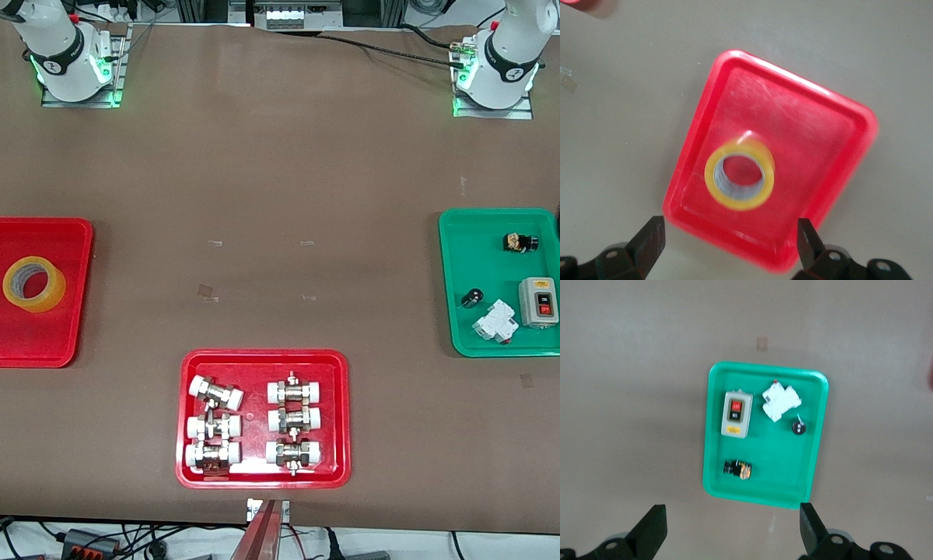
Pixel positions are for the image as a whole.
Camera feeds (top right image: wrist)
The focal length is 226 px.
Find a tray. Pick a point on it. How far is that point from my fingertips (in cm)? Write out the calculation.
Where the fingertips would meet: at (733, 223), depth: about 16.4 cm
Tray: at (805, 122), depth: about 36.9 cm
Forward = object depth - fingertip depth = 36.9 - 16.4 = 20.5 cm
Right of the fingertips: about 10.4 cm
Down from the fingertips: about -8.9 cm
Straight-line distance = sqrt(forward^2 + right^2 + down^2) = sqrt(20.5^2 + 10.4^2 + (-8.9)^2) = 24.6 cm
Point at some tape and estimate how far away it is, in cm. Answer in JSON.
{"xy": [739, 172], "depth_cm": 40.9}
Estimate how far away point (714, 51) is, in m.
0.363
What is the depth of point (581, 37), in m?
0.390
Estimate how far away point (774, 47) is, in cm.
34.8
